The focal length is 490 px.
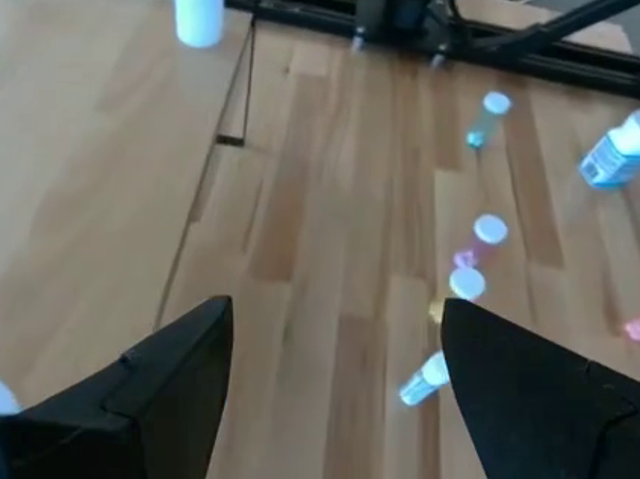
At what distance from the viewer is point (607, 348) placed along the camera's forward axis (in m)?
0.445

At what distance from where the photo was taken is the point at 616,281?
1.603ft

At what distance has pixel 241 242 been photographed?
0.442 metres

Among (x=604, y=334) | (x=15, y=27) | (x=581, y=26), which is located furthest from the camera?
(x=581, y=26)

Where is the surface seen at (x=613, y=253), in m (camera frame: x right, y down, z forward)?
(0.300, 0.014, 0.508)

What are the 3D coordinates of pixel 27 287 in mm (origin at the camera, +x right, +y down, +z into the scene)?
(-143, 24, 233)

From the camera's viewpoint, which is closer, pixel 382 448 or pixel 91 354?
pixel 91 354

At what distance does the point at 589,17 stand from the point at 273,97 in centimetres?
39.2

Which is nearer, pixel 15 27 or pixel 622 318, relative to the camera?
pixel 15 27

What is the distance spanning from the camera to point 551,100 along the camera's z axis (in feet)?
2.094

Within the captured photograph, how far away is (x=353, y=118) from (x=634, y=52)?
0.450 meters

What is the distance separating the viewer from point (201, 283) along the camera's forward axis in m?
0.413

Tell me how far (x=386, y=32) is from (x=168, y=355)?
627 mm

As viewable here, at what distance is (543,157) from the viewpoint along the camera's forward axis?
1.880 ft

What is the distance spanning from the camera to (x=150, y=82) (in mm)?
323

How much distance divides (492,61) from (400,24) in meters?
0.133

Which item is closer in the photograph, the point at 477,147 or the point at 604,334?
the point at 604,334

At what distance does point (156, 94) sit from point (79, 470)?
12.25 inches

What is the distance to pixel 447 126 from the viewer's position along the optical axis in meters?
0.577

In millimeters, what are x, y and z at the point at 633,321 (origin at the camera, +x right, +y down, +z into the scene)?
(286, 74, 455)

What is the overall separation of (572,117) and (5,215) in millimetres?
628

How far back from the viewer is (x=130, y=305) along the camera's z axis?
0.778 feet

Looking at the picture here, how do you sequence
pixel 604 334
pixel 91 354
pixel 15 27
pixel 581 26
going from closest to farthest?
pixel 91 354 < pixel 15 27 < pixel 604 334 < pixel 581 26
